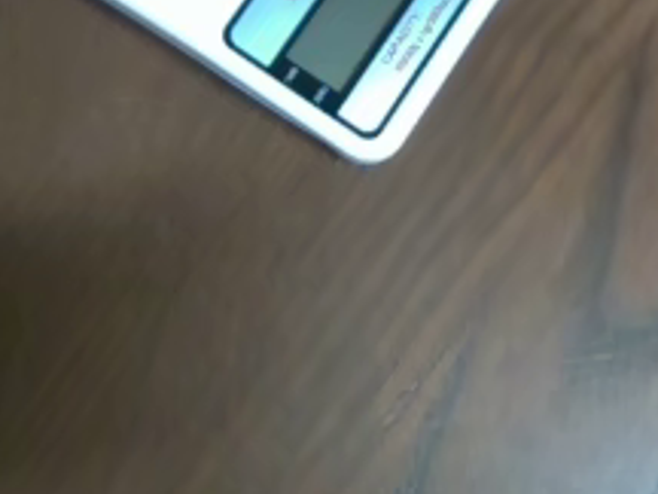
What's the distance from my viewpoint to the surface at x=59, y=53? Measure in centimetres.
32 cm

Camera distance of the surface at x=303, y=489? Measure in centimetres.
29 cm

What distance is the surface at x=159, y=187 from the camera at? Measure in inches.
12 in

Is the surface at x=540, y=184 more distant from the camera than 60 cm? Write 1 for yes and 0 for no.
0

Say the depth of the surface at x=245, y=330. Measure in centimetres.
30 cm

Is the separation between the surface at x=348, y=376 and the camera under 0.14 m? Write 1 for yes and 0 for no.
0

